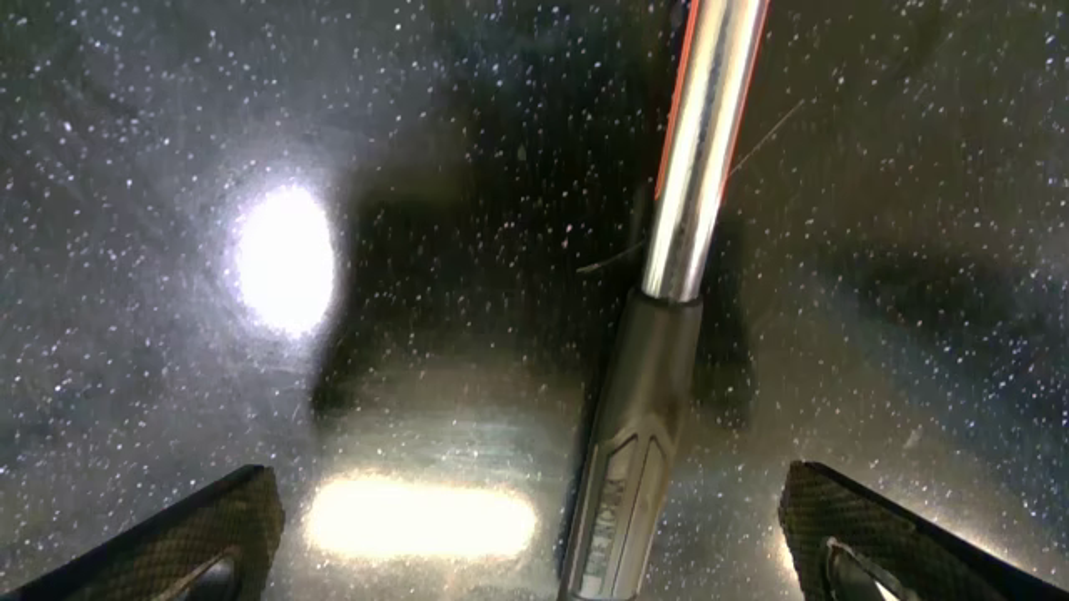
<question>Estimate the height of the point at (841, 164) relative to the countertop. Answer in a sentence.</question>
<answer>It's 0 millimeters up.</answer>
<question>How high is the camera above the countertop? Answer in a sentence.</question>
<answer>It's 98 millimeters up.</answer>
